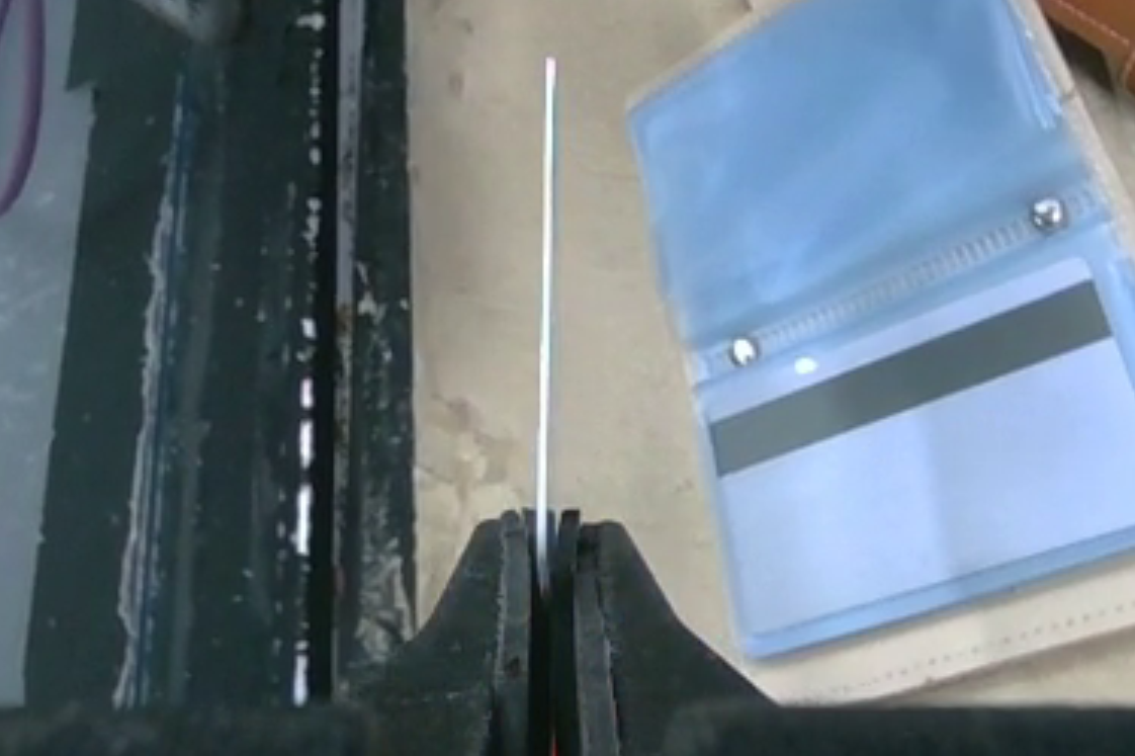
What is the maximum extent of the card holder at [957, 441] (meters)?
Around 0.136 m.

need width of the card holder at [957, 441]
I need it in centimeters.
Around 9.6 cm.

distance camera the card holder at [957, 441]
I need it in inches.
Around 10.1 in.

